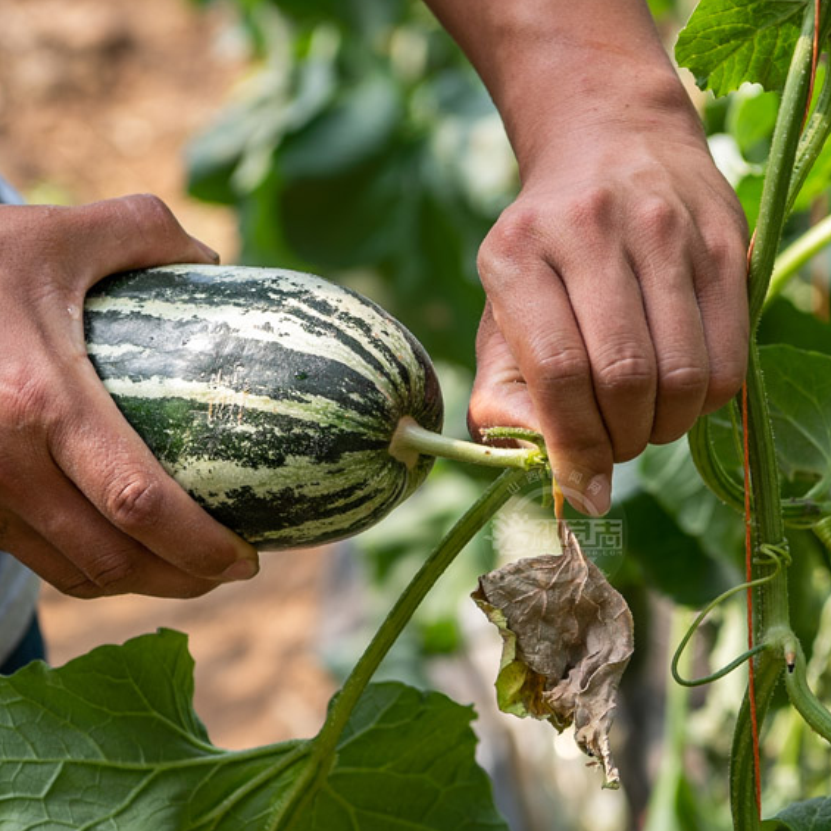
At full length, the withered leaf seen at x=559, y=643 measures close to 8 centimetres.
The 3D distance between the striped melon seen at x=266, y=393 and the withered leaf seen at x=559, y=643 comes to 15 centimetres.
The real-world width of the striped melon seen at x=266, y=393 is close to 9 centimetres.
